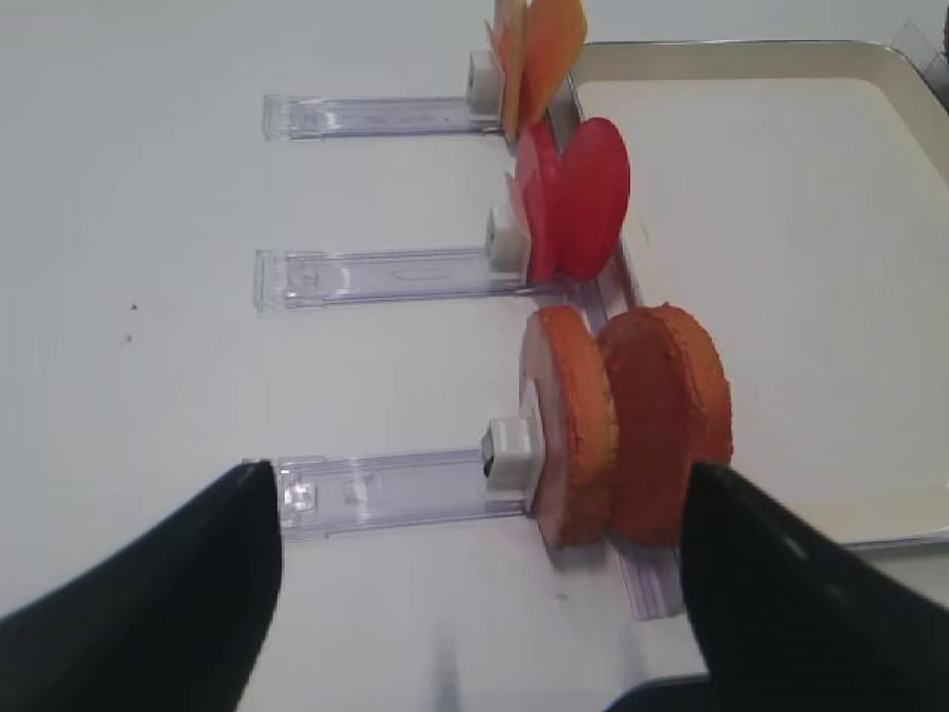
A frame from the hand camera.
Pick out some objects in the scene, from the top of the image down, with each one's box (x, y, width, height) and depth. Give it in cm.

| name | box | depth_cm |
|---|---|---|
| beige tray | [553, 42, 396, 505] | 46.1 |
| clear plastic rail | [262, 95, 239, 46] | 47.8 |
| red oval disc | [555, 117, 75, 163] | 35.8 |
| red oval disc | [515, 120, 44, 163] | 36.2 |
| clear plastic rail | [254, 248, 284, 64] | 40.0 |
| brown round disc | [598, 304, 135, 242] | 27.2 |
| brown round disc | [520, 307, 98, 240] | 26.0 |
| clear plastic rail | [274, 449, 410, 171] | 32.9 |

